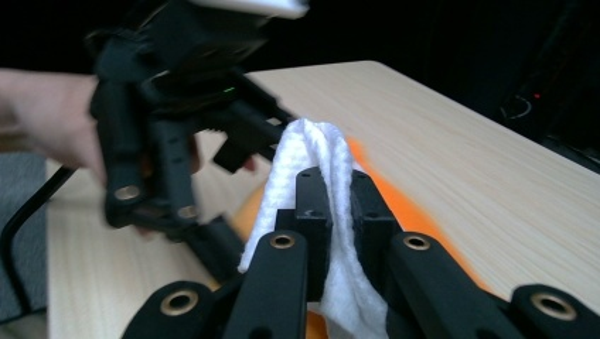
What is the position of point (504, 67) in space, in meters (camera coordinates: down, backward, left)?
(-0.469, -1.394, -0.936)

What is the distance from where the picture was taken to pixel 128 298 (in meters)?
0.210

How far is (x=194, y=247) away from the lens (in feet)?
0.396

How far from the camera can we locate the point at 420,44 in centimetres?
139.5

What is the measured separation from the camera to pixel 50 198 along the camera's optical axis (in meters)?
0.272

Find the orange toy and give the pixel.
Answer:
[395,205]

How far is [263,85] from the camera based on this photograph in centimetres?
51.8

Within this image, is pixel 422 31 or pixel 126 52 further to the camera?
pixel 422 31

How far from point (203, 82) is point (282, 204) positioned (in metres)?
0.086

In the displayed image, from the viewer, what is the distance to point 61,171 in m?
0.250

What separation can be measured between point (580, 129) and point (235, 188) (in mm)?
1696

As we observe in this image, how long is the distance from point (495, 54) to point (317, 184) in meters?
1.661

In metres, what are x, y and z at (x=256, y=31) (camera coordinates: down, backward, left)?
(-0.062, -0.138, 0.019)

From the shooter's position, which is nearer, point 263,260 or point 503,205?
point 263,260

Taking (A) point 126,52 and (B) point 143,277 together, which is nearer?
(A) point 126,52

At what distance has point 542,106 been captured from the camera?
150.3 cm

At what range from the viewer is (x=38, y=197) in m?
0.255

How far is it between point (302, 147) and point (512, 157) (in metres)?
0.419

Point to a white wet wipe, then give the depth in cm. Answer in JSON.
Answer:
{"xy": [340, 187], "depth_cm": 9.6}
